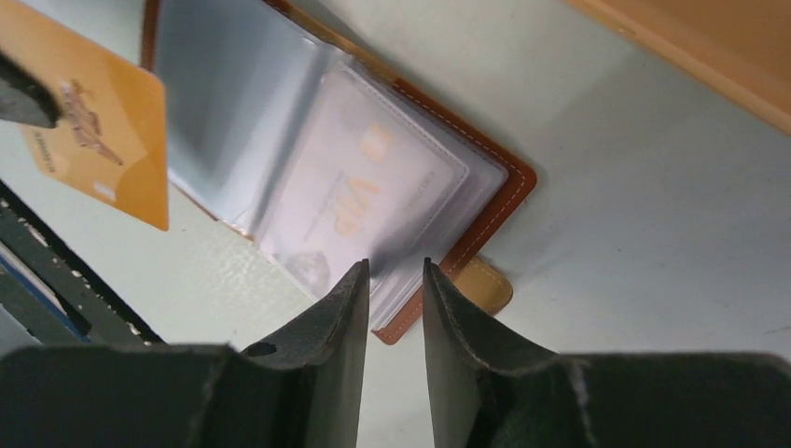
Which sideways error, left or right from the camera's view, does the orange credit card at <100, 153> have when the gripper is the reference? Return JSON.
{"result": "left"}
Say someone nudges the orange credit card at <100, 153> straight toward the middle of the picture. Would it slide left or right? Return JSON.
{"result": "right"}
